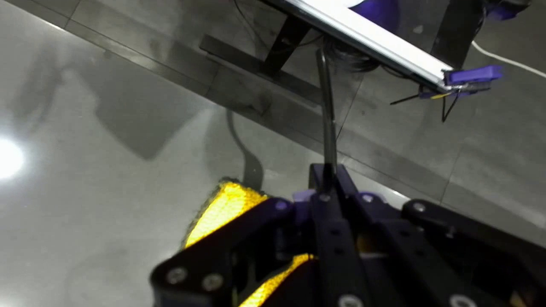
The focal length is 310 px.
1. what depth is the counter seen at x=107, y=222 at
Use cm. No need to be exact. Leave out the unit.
39
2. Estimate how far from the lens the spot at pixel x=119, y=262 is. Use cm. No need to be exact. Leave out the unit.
39
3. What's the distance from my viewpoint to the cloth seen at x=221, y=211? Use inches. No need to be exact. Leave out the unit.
15
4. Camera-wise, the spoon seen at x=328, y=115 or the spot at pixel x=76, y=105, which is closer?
spoon seen at x=328, y=115
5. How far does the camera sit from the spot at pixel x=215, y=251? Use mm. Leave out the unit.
95
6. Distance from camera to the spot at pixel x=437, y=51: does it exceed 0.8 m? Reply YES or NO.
NO.
